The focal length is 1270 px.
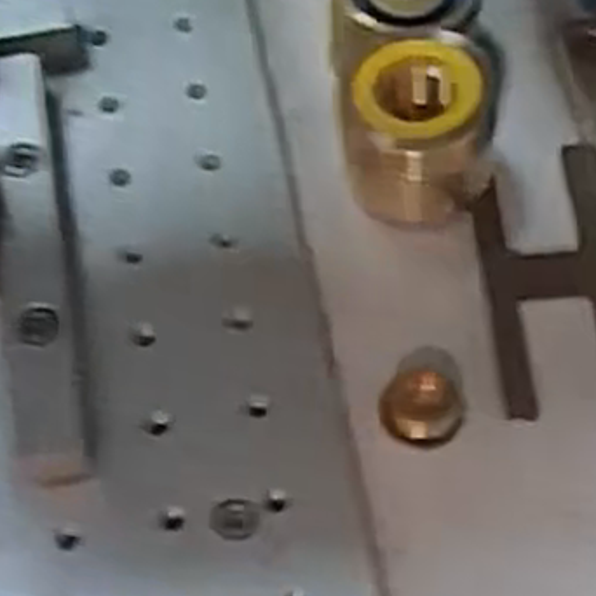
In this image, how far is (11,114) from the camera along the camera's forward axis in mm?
344

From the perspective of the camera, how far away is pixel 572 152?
0.358 metres

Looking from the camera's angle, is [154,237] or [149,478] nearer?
[149,478]

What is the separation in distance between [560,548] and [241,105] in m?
0.151

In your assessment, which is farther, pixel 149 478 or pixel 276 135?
pixel 276 135

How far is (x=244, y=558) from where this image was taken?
0.978 ft

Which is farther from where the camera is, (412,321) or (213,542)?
(412,321)

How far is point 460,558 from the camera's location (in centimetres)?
30.2

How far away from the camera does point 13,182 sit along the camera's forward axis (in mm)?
329

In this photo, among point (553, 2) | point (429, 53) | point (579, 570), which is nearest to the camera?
point (579, 570)

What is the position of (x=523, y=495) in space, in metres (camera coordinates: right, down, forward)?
(0.055, 0.048, 0.310)

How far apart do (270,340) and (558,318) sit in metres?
0.076

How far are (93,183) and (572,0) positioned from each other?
6.07 inches

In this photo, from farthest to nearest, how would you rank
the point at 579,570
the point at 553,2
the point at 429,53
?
the point at 553,2
the point at 429,53
the point at 579,570

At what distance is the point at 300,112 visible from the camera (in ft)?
1.202

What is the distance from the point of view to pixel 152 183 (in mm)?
347

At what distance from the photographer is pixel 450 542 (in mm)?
304

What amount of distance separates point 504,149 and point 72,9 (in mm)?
133

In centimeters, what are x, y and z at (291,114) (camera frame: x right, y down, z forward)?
(-0.2, -5.2, 36.5)

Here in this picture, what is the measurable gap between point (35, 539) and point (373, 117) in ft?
0.445

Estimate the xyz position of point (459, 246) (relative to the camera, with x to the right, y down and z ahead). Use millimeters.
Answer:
(43, -14, 346)

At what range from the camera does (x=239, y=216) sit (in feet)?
1.125

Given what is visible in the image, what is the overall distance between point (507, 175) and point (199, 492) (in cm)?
12.8
